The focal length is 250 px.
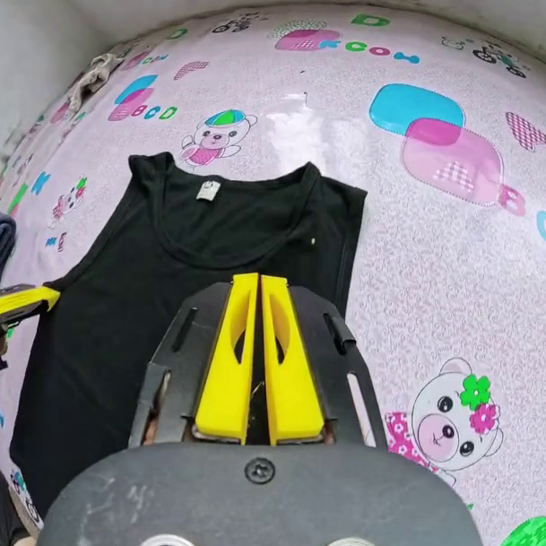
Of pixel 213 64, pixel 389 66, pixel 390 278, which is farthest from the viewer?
pixel 213 64

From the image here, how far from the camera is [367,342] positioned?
0.353 m

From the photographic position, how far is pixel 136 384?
0.411m

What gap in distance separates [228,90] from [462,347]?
2.802ft

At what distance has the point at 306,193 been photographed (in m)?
0.436

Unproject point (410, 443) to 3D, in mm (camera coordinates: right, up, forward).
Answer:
(206, -248, 289)

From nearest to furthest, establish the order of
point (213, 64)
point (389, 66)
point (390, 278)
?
1. point (390, 278)
2. point (389, 66)
3. point (213, 64)

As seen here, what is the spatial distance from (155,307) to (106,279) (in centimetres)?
17.7

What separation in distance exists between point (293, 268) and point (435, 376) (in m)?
0.280

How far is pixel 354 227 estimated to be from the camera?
0.407 m

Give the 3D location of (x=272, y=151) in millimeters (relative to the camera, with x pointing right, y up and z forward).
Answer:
(0, 262, 510)

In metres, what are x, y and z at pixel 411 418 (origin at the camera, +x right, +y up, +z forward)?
(0.207, -0.211, 0.302)

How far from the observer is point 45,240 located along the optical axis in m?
0.658

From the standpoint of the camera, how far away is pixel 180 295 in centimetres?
44.6

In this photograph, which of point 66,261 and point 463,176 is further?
point 66,261

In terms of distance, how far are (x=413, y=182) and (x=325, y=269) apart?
24.2 centimetres

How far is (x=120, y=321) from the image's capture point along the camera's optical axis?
1.519 feet

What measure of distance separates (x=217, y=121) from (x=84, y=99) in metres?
1.316

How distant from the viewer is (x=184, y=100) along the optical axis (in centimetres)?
68.6

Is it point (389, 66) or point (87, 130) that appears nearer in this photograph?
point (389, 66)

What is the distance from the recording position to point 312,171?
44.0 cm

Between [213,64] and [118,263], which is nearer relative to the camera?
[118,263]

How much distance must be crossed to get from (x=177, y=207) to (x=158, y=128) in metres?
0.376
